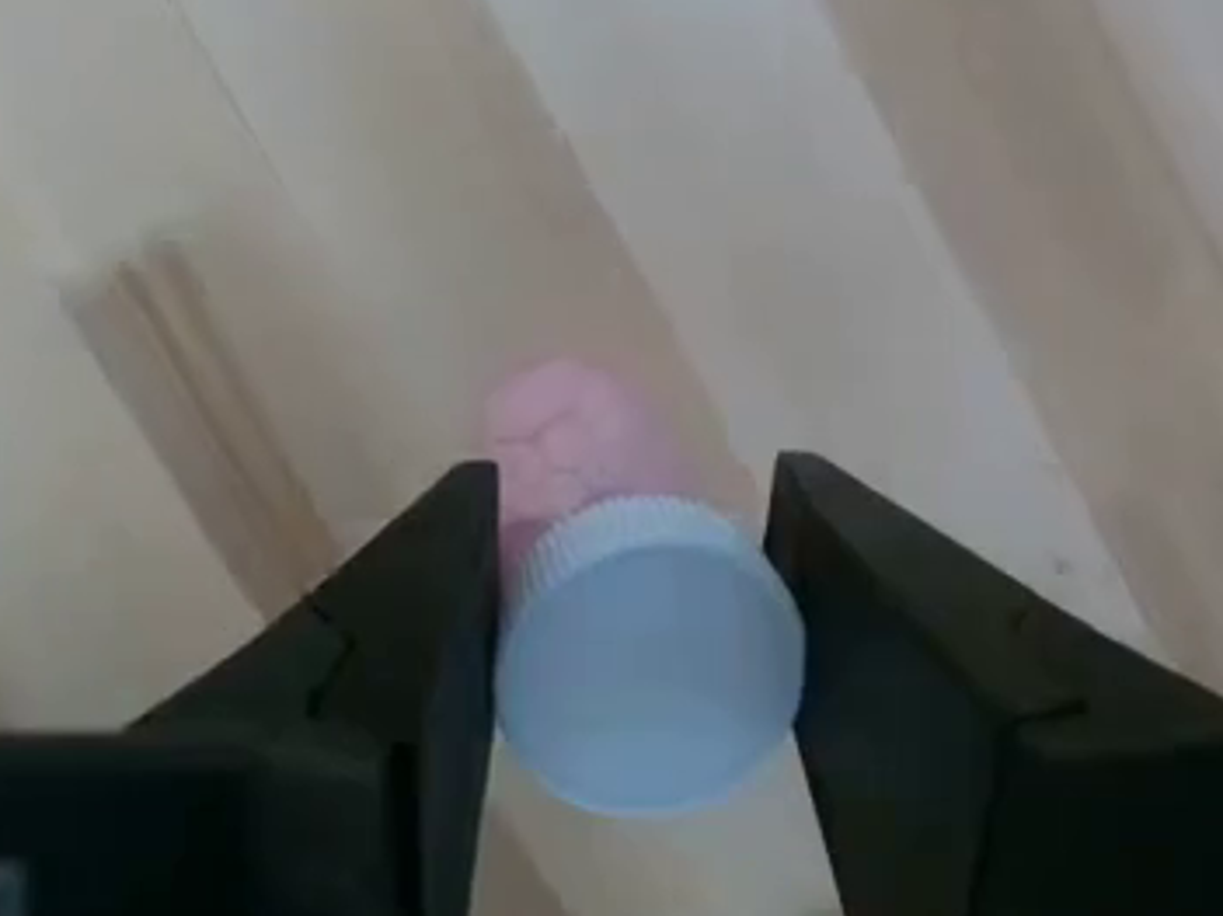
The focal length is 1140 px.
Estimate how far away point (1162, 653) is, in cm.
18.7
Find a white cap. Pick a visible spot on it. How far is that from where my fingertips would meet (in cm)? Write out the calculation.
Where the fingertips would meet: pixel (632, 509), depth ≈ 10.9 cm
White cap: pixel (656, 642), depth ≈ 9.8 cm
Forward = object depth − fingertip depth = 9.8 − 10.9 = -1.1 cm
Right of the fingertips ≈ 0.1 cm
Down from the fingertips ≈ 1.0 cm
Straight-line distance = √(forward² + right² + down²) = √((-1.1)² + 0.1² + 1.0²) = 1.5 cm
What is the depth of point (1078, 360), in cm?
18.0
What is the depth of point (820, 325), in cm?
18.3
